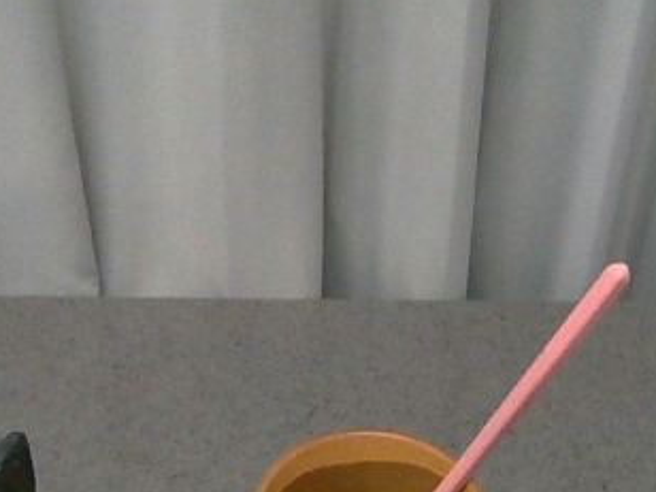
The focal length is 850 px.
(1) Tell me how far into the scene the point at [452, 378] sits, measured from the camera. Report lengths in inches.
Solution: 22.2 in
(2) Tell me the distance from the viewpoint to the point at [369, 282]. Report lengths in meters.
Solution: 0.675 m
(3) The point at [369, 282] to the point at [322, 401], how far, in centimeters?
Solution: 15.8 cm
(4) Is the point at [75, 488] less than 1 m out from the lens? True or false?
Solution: true
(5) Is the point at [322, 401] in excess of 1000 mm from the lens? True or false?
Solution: false
